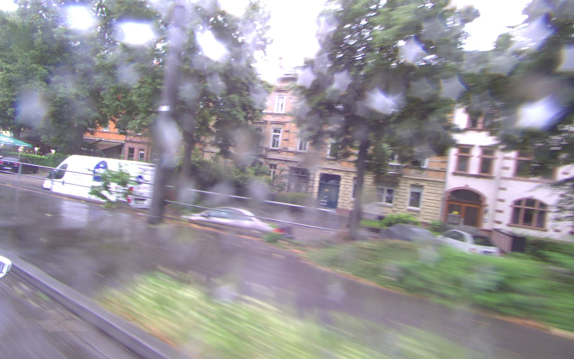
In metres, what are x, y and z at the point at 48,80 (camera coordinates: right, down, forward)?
(-16.84, -7.22, 20.73)

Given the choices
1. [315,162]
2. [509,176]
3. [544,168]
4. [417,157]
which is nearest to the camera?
[544,168]

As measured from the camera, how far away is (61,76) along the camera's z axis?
66.1 ft

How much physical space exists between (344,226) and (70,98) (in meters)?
19.4

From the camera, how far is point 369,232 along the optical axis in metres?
20.3

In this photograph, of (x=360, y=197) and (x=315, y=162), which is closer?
(x=360, y=197)

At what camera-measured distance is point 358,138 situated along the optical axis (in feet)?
48.0

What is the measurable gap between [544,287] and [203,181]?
24030mm

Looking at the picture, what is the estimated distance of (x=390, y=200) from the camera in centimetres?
3195

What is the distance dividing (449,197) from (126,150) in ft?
124

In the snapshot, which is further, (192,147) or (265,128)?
(265,128)

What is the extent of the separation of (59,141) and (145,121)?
11.8 meters

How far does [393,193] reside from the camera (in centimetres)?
3152

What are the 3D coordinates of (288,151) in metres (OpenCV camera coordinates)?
(-0.04, -3.59, 30.39)

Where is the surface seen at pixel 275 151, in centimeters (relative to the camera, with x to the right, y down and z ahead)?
(-136, -363, 3088)

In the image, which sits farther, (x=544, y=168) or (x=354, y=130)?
(x=354, y=130)

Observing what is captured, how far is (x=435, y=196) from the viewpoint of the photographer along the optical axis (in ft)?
83.8

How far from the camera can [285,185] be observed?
28.6 metres

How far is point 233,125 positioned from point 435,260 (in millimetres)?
18043

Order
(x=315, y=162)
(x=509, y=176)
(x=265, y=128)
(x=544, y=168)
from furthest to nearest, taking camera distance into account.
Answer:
(x=265, y=128) → (x=315, y=162) → (x=509, y=176) → (x=544, y=168)

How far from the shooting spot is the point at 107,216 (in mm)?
7749

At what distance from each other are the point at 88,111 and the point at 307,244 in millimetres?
16220

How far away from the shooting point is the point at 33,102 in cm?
1942
